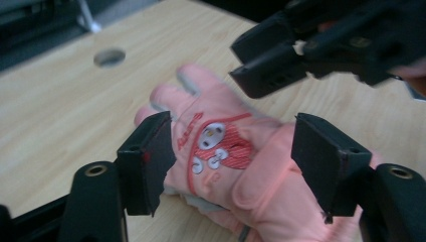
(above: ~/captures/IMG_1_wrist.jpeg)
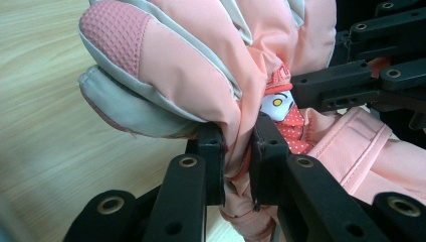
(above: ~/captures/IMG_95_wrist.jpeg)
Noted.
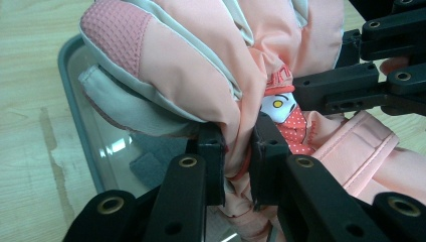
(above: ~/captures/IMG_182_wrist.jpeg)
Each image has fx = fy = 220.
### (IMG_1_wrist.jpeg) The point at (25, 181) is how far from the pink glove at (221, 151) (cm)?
20.9 cm

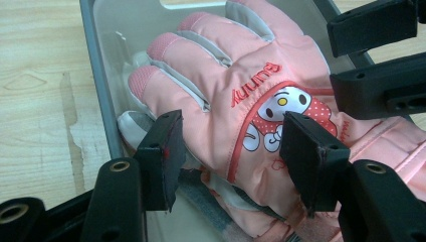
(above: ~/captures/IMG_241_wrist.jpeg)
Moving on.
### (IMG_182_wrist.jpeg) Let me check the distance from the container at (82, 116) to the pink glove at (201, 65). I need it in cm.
22.7 cm

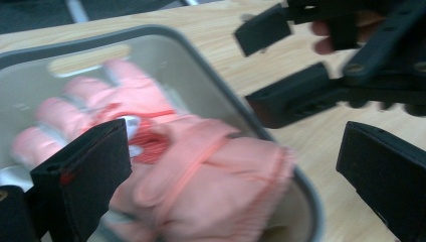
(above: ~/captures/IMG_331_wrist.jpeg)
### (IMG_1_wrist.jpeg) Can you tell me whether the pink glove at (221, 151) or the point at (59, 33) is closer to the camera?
The pink glove at (221, 151)

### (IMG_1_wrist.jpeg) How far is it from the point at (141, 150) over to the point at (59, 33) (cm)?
180.7 cm

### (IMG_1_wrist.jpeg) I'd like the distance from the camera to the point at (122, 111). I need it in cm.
28.3 cm

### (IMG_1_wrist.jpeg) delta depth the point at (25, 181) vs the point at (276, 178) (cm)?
8.5 cm

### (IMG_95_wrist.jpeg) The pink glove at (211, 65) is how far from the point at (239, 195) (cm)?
5.8 cm

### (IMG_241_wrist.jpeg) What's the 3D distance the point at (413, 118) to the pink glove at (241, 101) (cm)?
30.8 cm

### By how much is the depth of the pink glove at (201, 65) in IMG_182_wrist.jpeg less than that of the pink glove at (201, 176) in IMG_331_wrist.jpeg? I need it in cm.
4.6 cm

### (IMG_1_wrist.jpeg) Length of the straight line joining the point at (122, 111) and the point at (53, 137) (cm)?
8.2 cm

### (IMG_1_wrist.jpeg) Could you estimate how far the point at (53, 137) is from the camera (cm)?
25.4 cm

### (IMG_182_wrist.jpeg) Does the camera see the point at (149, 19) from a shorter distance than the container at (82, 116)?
Yes

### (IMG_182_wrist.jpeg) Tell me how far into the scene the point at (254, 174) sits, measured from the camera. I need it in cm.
8.1 cm

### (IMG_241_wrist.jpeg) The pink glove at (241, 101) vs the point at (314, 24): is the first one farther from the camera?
No

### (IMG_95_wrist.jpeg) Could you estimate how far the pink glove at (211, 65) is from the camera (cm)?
7.8 cm

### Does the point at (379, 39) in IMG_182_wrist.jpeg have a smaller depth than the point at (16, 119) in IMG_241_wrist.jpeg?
Yes

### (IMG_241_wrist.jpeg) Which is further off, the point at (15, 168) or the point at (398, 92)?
The point at (15, 168)

